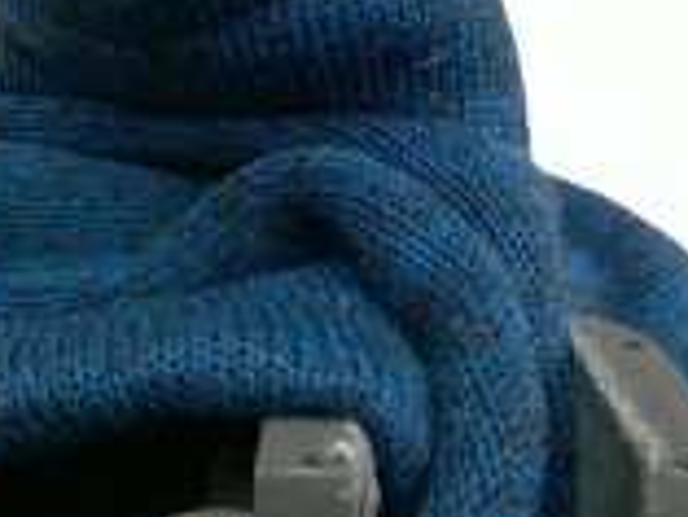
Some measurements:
Please compare pixel 501,67 and pixel 295,414 and say which is nearer to the camera.
Answer:
pixel 295,414
Tell me the distance from the viewpoint to pixel 138,282.
Answer:
approximately 96 millimeters
Checking: how far is pixel 519,278 from my camera right now?
Answer:
approximately 96 millimeters
Find the real distance, not the image one, between pixel 501,67 and pixel 519,278.
Answer:
approximately 26 millimeters
What depth would a depth sensor at the camera report for pixel 81,492?
Answer:
approximately 95 millimeters
At what distance from the camera does pixel 159,357 appear?
Answer:
approximately 84 millimeters
So how far away from us is pixel 383,492 in this picture?
Answer:
approximately 85 millimeters
Estimate the distance that separates pixel 138,282 and pixel 295,414.
Answer:
approximately 23 millimeters
